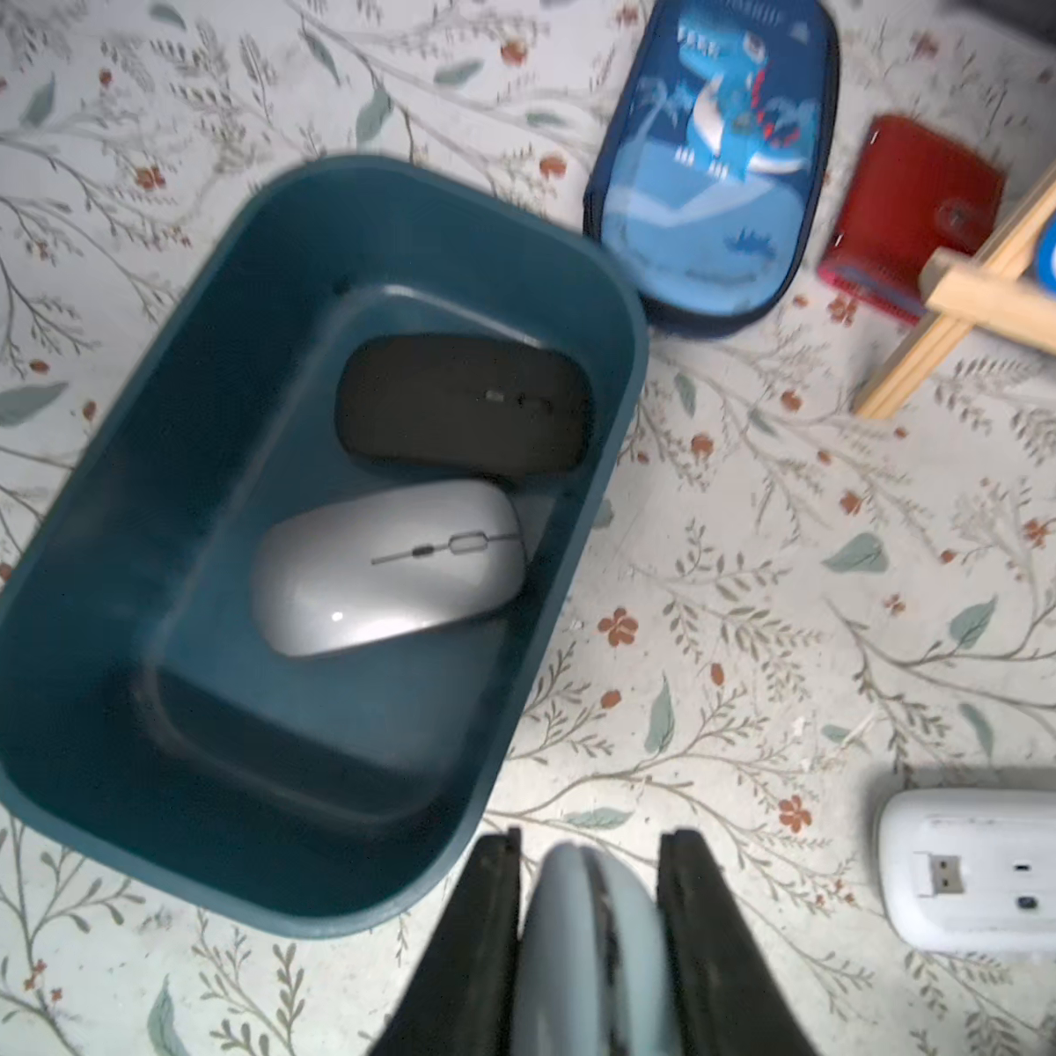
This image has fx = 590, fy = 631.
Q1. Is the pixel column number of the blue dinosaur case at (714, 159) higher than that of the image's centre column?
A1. yes

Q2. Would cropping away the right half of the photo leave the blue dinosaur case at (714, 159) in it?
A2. no

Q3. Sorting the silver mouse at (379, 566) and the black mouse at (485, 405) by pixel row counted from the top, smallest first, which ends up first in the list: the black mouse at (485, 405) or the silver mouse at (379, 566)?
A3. the black mouse

